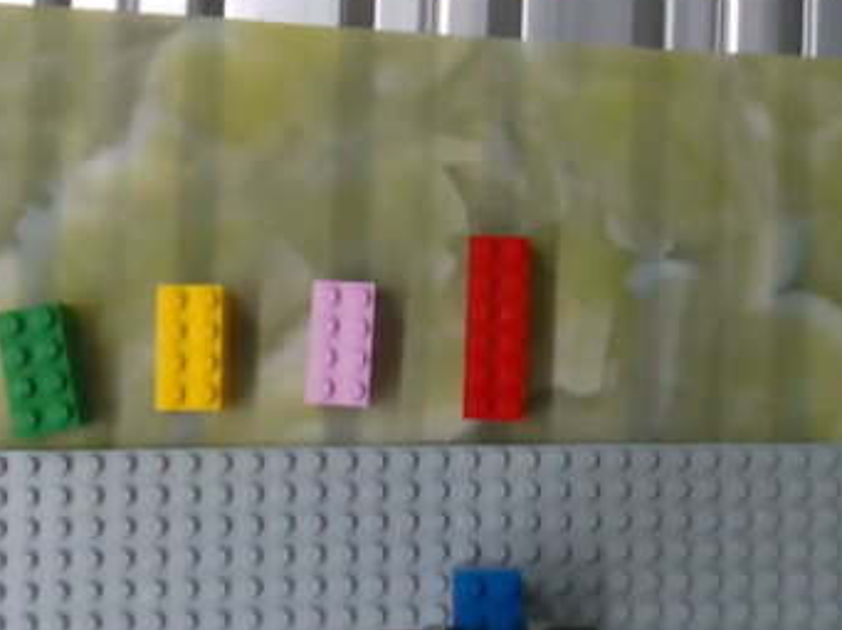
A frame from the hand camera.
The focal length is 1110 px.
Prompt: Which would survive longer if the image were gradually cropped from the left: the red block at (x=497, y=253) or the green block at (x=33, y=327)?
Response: the red block

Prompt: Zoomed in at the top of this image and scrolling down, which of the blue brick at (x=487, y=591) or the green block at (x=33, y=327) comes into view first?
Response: the green block

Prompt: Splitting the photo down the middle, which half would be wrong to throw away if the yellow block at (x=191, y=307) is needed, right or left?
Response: left

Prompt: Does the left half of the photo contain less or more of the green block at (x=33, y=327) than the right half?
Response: more

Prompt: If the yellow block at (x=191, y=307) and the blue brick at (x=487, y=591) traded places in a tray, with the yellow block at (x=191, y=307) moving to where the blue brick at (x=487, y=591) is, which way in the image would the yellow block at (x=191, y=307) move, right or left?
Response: right

